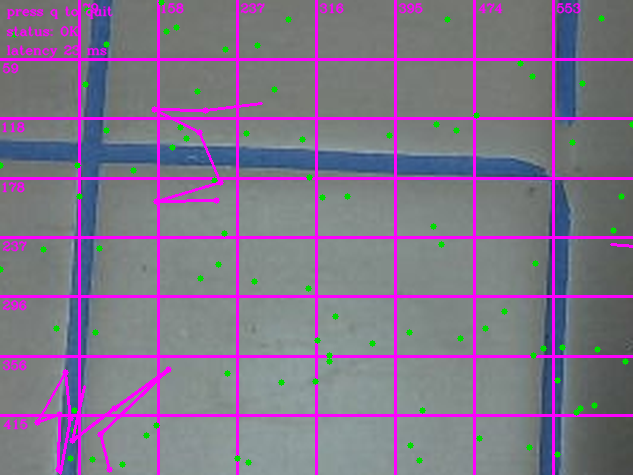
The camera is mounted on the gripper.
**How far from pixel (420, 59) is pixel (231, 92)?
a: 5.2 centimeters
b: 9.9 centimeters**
b

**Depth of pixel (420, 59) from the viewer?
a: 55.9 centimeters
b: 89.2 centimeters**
a

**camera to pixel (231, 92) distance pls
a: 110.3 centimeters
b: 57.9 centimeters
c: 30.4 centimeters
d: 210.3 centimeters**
b

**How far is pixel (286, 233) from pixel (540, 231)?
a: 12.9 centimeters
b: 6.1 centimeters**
a

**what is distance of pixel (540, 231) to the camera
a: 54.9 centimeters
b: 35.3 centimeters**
a

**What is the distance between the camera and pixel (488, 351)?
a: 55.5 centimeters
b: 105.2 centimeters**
a

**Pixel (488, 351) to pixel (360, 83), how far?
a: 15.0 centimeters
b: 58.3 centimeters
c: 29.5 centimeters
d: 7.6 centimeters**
a

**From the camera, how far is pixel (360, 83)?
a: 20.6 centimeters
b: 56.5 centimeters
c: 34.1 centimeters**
b

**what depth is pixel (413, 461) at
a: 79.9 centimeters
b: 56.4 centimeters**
b

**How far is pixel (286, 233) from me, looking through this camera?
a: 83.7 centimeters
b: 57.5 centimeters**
b

